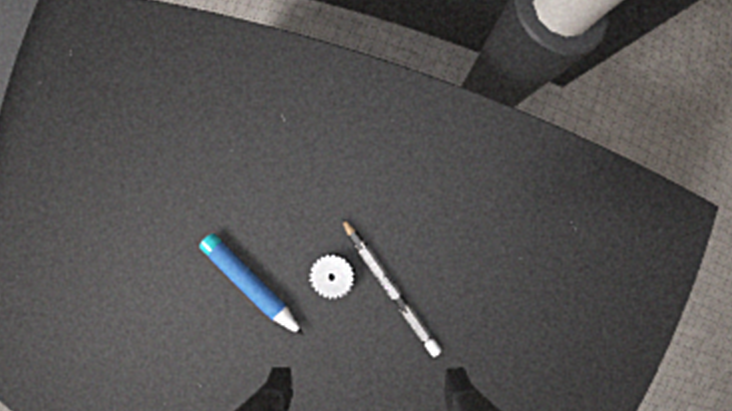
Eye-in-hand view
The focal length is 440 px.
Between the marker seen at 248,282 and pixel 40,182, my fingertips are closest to the marker seen at 248,282.
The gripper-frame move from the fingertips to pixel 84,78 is 30.2 centimeters to the left, 17.9 centimeters up and 24.7 centimeters forward.
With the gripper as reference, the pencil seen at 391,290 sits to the right.
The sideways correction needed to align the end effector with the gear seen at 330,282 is 3.2 centimeters to the left.
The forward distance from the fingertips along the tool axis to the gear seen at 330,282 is 19.4 centimeters.
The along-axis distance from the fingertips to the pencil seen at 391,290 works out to 19.6 centimeters.
